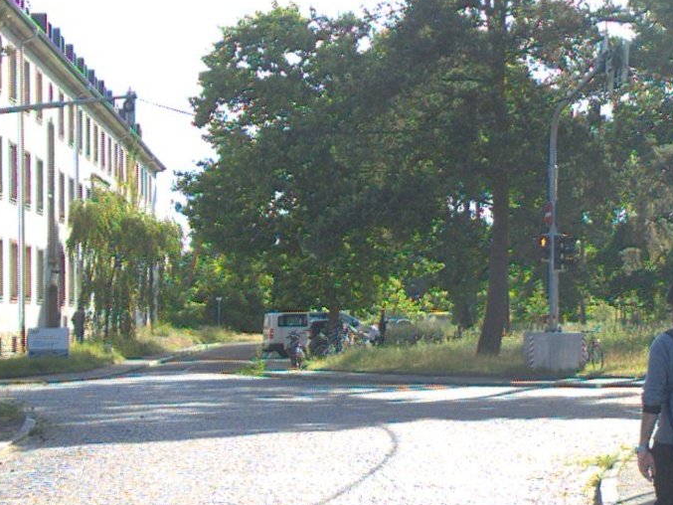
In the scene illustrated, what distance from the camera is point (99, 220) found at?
70354mm

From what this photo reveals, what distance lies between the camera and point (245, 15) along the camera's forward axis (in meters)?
63.6

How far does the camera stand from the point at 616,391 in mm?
32815

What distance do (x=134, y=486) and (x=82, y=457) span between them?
140 inches

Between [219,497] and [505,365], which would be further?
[505,365]

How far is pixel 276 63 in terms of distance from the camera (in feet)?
200

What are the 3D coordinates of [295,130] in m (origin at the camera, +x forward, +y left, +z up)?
(59.20, 1.48, 4.23)

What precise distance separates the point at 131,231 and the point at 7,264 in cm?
1282

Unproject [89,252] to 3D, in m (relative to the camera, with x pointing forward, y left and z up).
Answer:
(73.04, 11.10, 0.00)

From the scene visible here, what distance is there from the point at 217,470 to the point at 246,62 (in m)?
45.2

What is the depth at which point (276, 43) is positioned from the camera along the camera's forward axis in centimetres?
6110

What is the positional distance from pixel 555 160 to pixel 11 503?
30.7m

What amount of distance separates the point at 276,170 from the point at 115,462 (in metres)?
41.3

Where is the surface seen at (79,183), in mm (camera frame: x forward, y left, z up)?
(76914, 12182, 3106)

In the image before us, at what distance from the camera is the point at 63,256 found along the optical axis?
7192 centimetres

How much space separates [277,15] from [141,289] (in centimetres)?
1464

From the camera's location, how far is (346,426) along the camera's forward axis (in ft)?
74.9

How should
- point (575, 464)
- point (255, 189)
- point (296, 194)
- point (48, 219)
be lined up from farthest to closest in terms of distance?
point (48, 219), point (255, 189), point (296, 194), point (575, 464)

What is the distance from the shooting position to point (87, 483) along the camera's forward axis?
15.6 m

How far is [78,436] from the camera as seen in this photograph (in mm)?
21711

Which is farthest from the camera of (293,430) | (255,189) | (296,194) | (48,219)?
(48,219)

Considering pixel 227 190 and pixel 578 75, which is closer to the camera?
pixel 578 75

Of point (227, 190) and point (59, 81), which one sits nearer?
point (227, 190)
